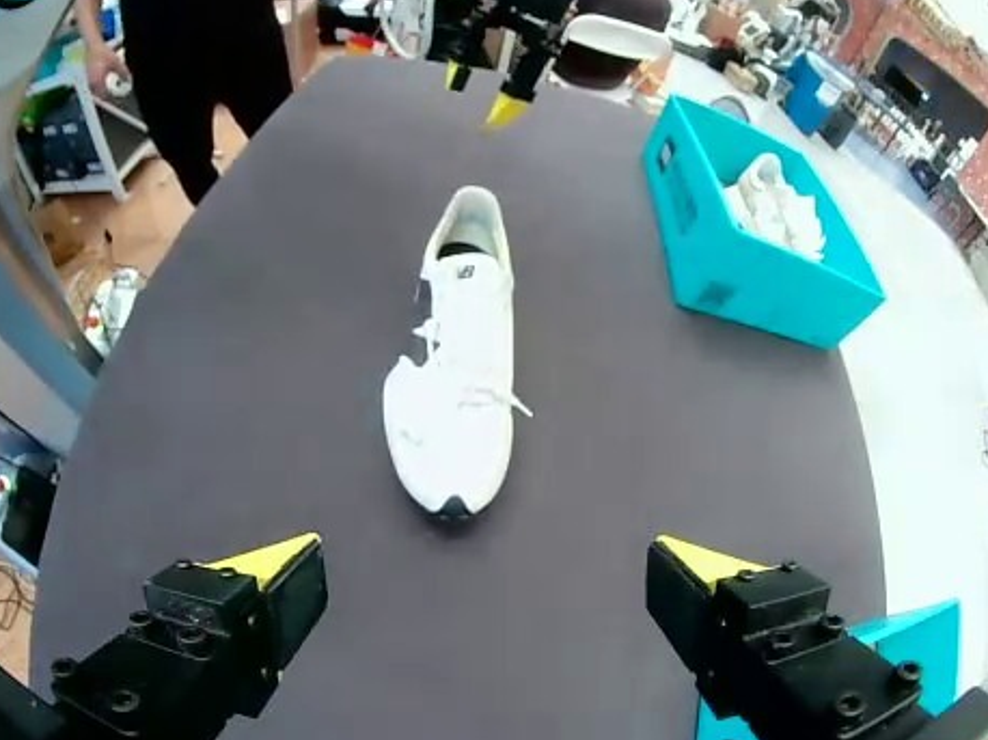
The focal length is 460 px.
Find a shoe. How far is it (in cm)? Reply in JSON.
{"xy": [449, 400], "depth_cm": 33.9}
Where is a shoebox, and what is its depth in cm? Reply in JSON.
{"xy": [732, 275], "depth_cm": 47.1}
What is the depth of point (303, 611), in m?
0.089
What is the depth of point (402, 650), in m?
0.304
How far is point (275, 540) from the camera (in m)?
0.327
